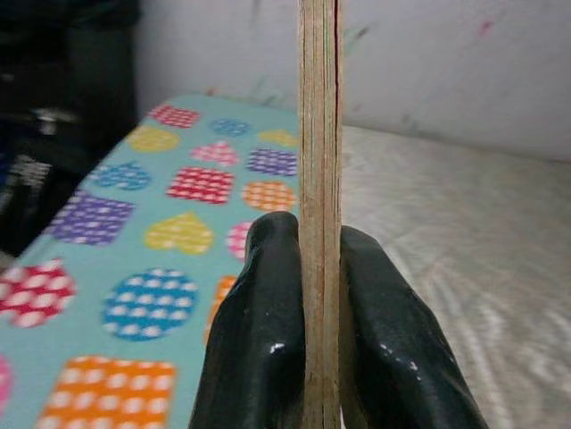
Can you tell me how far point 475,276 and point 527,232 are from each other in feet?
0.95

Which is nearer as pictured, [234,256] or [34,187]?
[234,256]

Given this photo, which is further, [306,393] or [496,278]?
[496,278]

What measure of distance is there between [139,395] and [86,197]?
0.43m

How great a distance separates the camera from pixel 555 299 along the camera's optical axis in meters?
0.70

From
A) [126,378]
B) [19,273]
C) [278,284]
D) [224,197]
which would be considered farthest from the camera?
[224,197]

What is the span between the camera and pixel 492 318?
62.5cm

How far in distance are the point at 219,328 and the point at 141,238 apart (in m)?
0.64

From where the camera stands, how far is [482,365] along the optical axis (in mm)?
540

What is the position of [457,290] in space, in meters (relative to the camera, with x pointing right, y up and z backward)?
(0.310, -0.141, -0.671)

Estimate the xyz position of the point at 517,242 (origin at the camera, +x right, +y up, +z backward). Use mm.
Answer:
(528, -67, -841)

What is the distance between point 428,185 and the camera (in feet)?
3.29

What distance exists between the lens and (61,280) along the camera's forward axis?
21.56 inches

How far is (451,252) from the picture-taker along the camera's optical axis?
76.5 cm

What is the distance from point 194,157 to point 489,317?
28.10 inches

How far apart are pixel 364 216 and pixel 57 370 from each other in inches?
24.33

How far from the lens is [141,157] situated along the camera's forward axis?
0.86 m

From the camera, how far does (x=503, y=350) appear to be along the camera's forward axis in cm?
57.1

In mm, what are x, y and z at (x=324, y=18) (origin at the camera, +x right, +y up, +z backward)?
(8, 43, -80)

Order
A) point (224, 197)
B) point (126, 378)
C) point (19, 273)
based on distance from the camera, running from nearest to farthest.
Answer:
point (126, 378) → point (19, 273) → point (224, 197)

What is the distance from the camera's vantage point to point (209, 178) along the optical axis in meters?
0.84

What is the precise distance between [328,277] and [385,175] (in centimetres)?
97.7

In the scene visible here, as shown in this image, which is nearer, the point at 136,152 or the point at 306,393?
the point at 306,393
